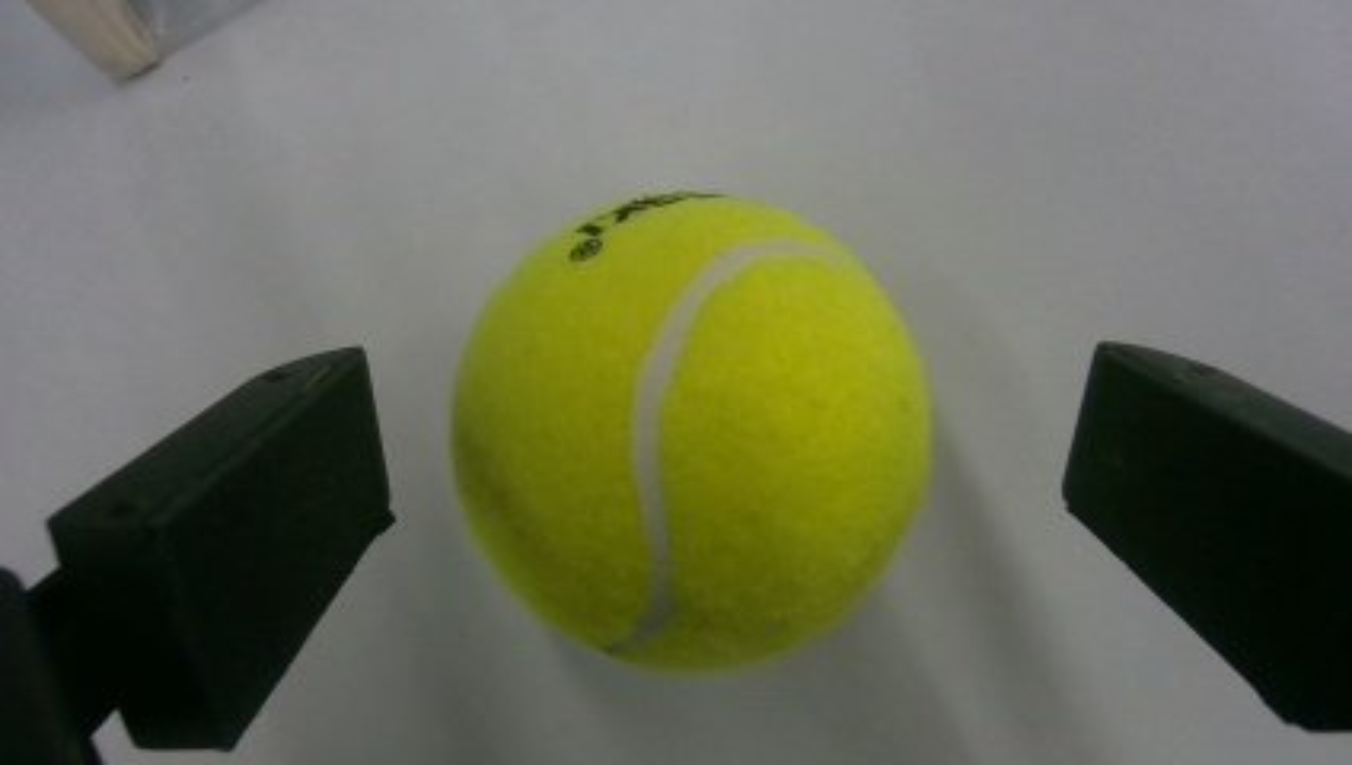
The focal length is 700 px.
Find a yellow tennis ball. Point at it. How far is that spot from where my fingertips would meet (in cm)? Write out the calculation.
Where the fingertips would meet: pixel (729, 422), depth ≈ 11.2 cm
Yellow tennis ball: pixel (693, 406), depth ≈ 7.7 cm
Forward = object depth - fingertip depth = 7.7 - 11.2 = -3.5 cm
Right of the fingertips ≈ -0.7 cm
Down from the fingertips ≈ -0.4 cm
Distance = √(forward² + right² + down²) = √((-3.5)² + (-0.7)² + (-0.4)²) = 3.6 cm
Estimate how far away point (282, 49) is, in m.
0.150
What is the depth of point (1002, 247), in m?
0.135
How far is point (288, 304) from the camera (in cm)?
14.4
